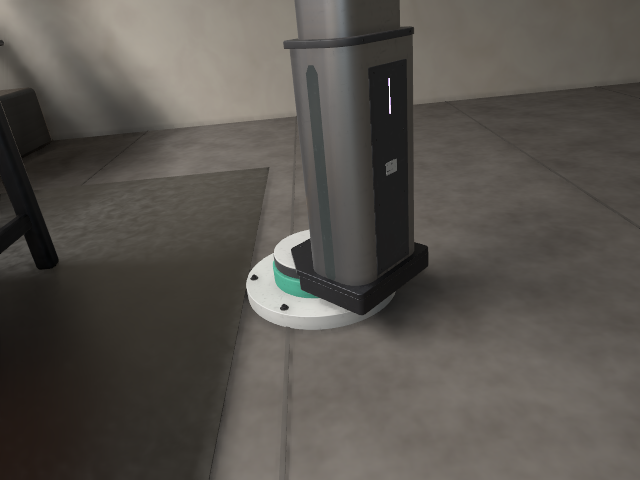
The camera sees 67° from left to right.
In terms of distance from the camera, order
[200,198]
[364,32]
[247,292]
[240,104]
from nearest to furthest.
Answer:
[364,32], [247,292], [200,198], [240,104]

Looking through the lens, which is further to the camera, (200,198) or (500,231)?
(200,198)

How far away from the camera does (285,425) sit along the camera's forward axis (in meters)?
1.05

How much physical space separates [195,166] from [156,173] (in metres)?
0.23

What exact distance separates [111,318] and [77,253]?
1.955ft

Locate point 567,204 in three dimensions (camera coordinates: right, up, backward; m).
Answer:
(1.004, 0.144, -1.963)

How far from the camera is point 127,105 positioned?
3962 millimetres

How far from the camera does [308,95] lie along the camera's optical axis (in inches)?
43.13

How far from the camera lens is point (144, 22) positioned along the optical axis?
370.0 centimetres

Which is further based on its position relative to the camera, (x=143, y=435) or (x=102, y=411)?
(x=102, y=411)

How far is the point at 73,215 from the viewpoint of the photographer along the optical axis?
2.35 meters

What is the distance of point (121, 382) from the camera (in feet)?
4.01

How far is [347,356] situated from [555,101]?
10.697 feet

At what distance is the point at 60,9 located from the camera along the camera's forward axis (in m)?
3.64

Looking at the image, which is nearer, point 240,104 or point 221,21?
point 221,21

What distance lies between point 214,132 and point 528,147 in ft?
7.49

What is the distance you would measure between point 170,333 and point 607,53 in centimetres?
414.4

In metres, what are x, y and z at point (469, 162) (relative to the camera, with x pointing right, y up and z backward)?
(0.789, 0.409, -2.554)

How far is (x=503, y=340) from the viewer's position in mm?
1245

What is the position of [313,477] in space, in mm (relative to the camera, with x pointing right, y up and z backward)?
(-13, -458, -934)

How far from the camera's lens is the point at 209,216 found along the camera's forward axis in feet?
7.16

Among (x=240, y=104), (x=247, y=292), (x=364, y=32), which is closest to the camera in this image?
(x=364, y=32)

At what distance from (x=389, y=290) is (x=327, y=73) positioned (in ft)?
1.92
